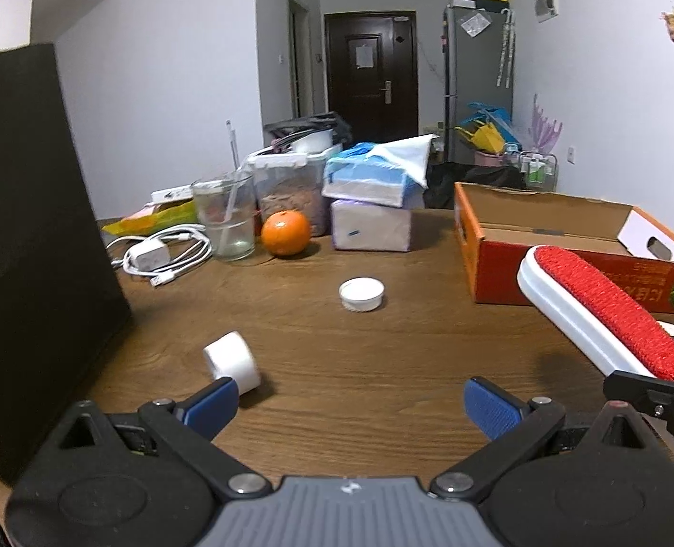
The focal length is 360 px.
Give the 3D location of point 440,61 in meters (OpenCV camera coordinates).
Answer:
(1.271, -2.705, 3.783)

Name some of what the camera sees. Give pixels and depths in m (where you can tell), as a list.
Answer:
- glass (226, 218)
- food container (293, 185): 0.478 m
- box (501, 272): 0.315 m
- small white cup (361, 294): 0.340 m
- black paper bag (31, 242)
- brush (601, 308): 0.149 m

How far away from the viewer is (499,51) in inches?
88.89

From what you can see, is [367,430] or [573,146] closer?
[367,430]

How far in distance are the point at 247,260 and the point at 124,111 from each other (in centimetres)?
305.2

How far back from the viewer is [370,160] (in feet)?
1.34

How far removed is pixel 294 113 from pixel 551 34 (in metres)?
2.47

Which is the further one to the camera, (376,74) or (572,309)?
(376,74)

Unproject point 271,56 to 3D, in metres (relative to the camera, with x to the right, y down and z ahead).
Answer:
(-0.548, -1.778, 2.487)

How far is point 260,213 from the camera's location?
52.1 centimetres

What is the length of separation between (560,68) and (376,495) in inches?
89.19

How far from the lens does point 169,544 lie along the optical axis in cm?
3.8

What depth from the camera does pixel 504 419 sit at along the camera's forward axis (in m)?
0.10

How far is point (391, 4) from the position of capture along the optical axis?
3.50 m

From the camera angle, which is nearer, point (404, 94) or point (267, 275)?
point (267, 275)

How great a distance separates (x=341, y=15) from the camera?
12.097 ft

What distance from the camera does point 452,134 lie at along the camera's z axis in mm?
2716

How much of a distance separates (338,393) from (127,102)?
3.29 meters
